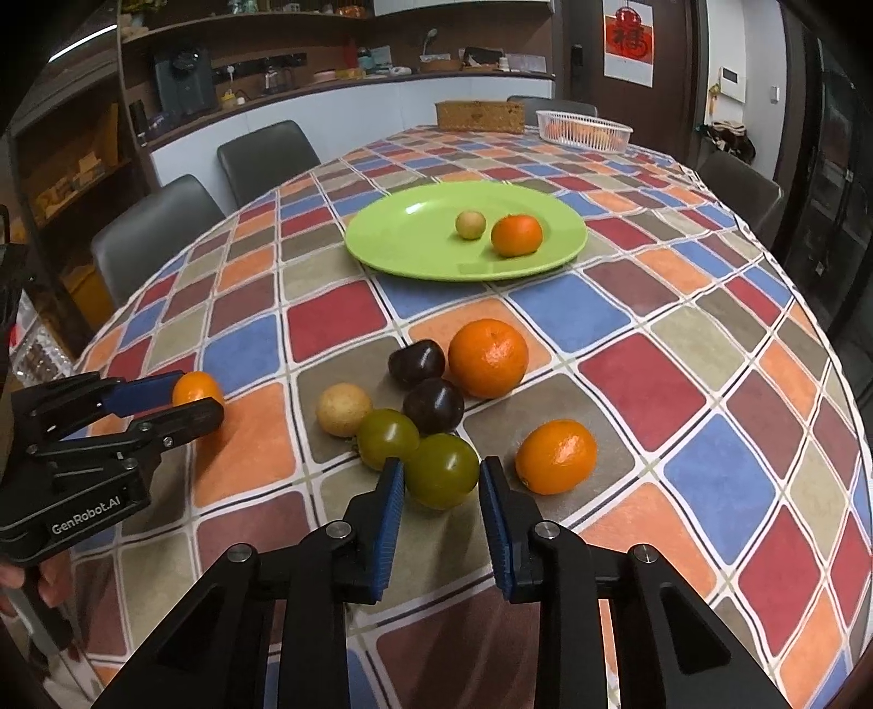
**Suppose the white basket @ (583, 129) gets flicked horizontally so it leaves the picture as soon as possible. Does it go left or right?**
right

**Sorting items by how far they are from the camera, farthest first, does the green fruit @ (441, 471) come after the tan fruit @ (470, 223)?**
yes

